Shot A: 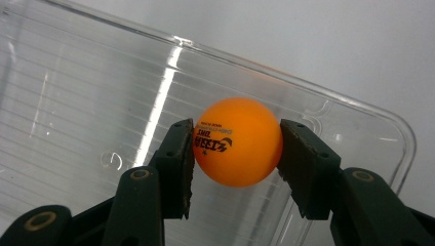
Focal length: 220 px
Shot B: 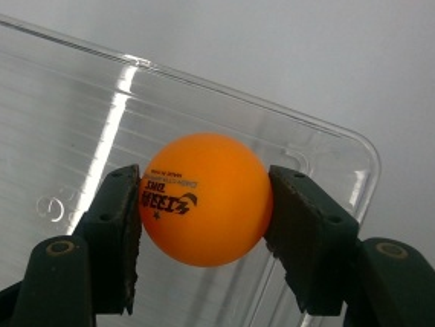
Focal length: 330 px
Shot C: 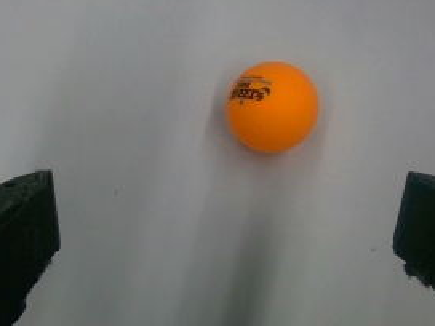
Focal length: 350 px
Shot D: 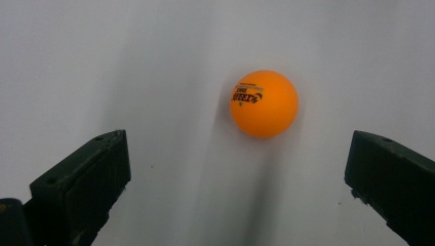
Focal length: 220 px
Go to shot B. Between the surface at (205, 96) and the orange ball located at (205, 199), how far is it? Around 11.7 centimeters
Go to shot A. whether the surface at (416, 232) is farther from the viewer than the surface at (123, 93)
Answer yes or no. No
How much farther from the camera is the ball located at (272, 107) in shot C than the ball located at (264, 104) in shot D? 2.3 centimeters
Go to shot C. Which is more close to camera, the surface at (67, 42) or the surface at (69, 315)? The surface at (69, 315)
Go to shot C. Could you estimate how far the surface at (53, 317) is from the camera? Around 17.0 centimeters
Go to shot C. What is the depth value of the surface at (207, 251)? Around 17.1 centimeters
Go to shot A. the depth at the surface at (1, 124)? Around 17.5 centimeters
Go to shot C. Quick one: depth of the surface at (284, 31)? Around 18.8 centimeters
